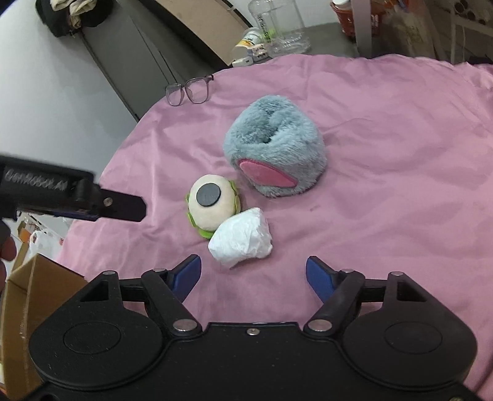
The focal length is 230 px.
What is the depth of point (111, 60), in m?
0.977
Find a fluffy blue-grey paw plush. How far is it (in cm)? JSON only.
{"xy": [273, 142], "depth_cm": 17.9}
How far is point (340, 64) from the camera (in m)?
0.296
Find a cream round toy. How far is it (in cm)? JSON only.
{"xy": [213, 199], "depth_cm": 20.8}
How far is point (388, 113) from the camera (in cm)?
21.5
